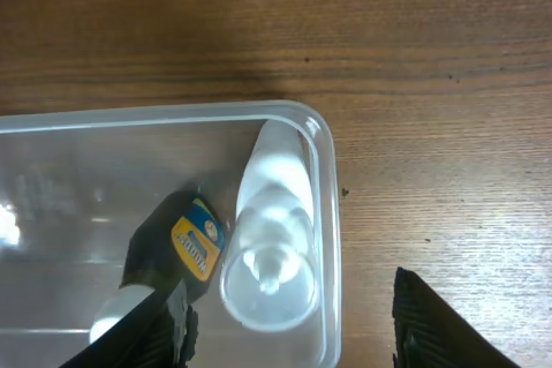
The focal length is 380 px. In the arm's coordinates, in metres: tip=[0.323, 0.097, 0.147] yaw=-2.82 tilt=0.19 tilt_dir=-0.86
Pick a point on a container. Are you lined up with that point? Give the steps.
Container: at (39, 187)
Where the gripper would land: (283, 235)
Gap right in the picture ~ -0.185 m
Gap up in the picture ~ -0.031 m (measured parallel to the ground, though from here the point appears above the landing spot)
Picture right, in the arm's axes = (cos(yaw), sin(yaw)) = (cos(-2.82), sin(-2.82)) = (-0.949, -0.316)
Picture up, in the arm's axes = (-sin(yaw), cos(yaw)) = (0.316, -0.949)
Move = gap right * picture right + gap up * picture up = -0.185 * (-0.949, -0.316) + (-0.031) * (0.316, -0.949) = (0.166, 0.088) m
Goal = tip + move = (0.323, 0.097) + (0.166, 0.088) = (0.489, 0.185) m
Length of the move = sqrt(0.166**2 + 0.088**2) = 0.188 m
Lined up (within 0.02 m)? 0.188 >= 0.02, so no
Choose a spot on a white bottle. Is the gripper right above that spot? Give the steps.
White bottle: at (267, 277)
Where the gripper would land: (283, 235)
Gap right in the picture ~ -0.005 m
Gap up in the picture ~ -0.012 m
Picture right, in the arm's axes = (cos(yaw), sin(yaw)) = (cos(-2.82), sin(-2.82)) = (-0.949, -0.316)
Picture up, in the arm's axes = (-sin(yaw), cos(yaw)) = (0.316, -0.949)
Move = gap right * picture right + gap up * picture up = -0.005 * (-0.949, -0.316) + (-0.012) * (0.316, -0.949) = (0.001, 0.013) m
Goal = tip + move = (0.323, 0.097) + (0.001, 0.013) = (0.324, 0.110) m
Length of the move = sqrt(0.001**2 + 0.013**2) = 0.013 m
Lined up (within 0.02 m)? 0.013 < 0.02, so yes
